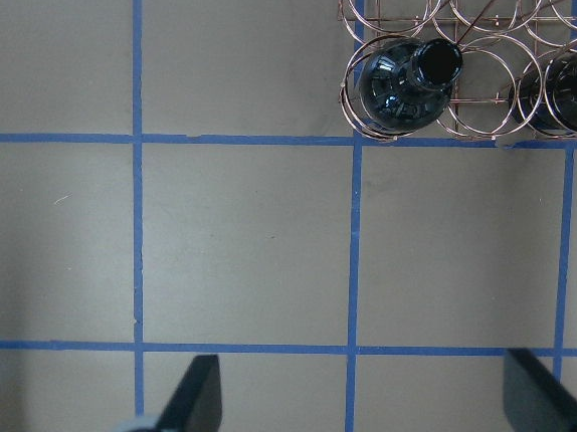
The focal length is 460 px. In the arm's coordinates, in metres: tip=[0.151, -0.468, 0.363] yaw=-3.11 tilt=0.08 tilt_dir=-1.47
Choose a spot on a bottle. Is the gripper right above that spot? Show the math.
Bottle: pixel (407, 100)
Going straight down, the gripper lands at: (337, 236)
Offset right in the picture ≈ 0.049 m
Offset up in the picture ≈ 0.121 m
Picture right, in the arm's axes = (cos(yaw), sin(yaw)) = (cos(-3.11), sin(-3.11)) = (-1.000, -0.032)
Picture up, in the arm's axes = (-sin(yaw), cos(yaw)) = (0.032, -1.000)
Move = offset right · picture right + offset up · picture up = 0.049 · (-1.000, -0.032) + 0.121 · (0.032, -1.000) = (-0.045, -0.123) m
Target = tip + move = (0.151, -0.468) + (-0.045, -0.123) = (0.106, -0.591) m
Length of the move = √((-0.045)² + (-0.123)²) = 0.131 m
Lined up (within 0.02 m)? 0.131 ≥ 0.02, so no
